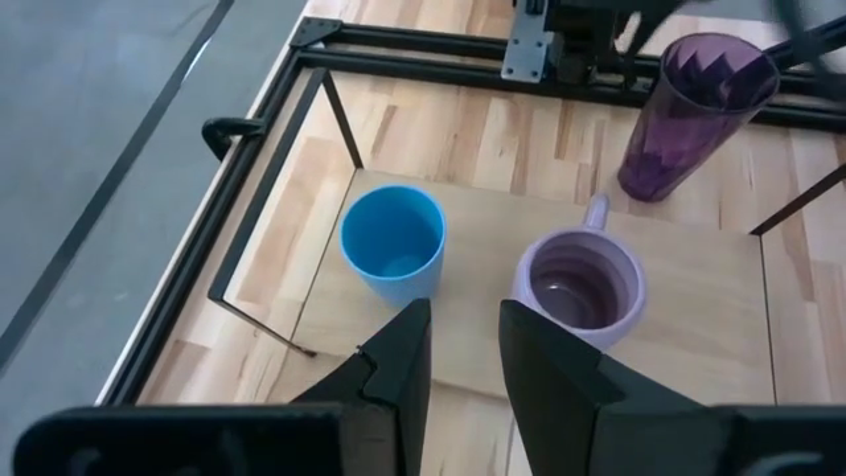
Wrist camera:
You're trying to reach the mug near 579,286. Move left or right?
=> right
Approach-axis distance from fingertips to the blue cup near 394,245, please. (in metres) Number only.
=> 0.274
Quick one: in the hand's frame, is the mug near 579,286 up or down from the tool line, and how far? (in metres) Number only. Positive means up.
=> -0.098
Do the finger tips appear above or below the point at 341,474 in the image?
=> above
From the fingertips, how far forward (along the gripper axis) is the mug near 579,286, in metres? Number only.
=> 0.220
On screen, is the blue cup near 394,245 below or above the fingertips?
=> above
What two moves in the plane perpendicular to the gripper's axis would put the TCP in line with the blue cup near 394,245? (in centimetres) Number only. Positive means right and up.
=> (-4.1, -8.2)
